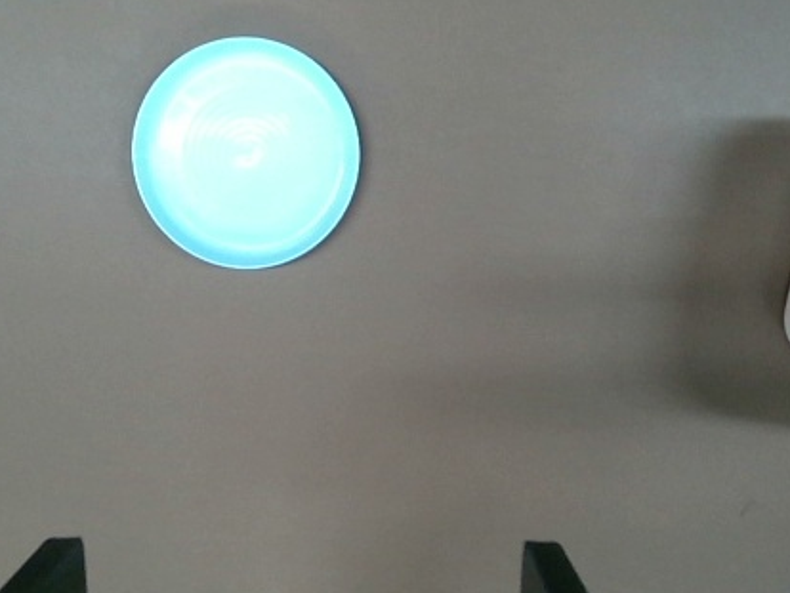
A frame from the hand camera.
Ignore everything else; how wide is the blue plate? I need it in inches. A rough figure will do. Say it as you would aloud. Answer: seven inches
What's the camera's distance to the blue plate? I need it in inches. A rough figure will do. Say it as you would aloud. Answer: twenty-four inches
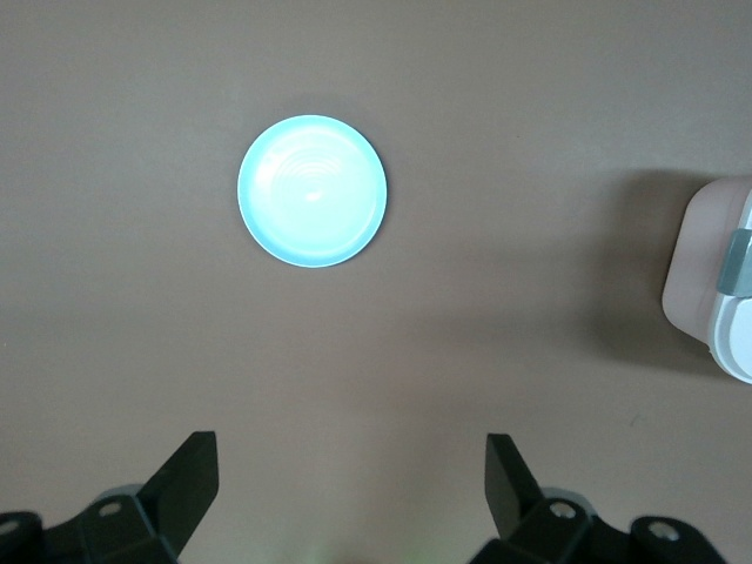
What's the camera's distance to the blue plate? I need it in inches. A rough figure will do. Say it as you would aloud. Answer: twenty-two inches
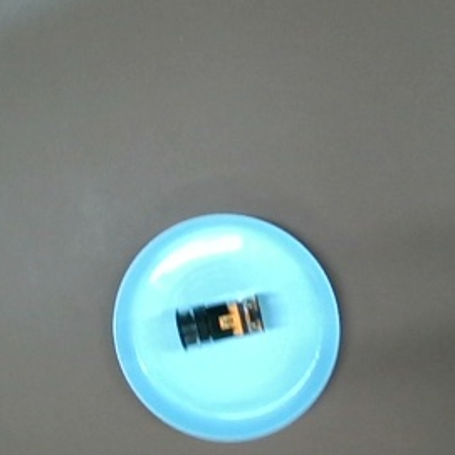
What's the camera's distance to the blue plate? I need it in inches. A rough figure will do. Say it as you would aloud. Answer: twenty-two inches
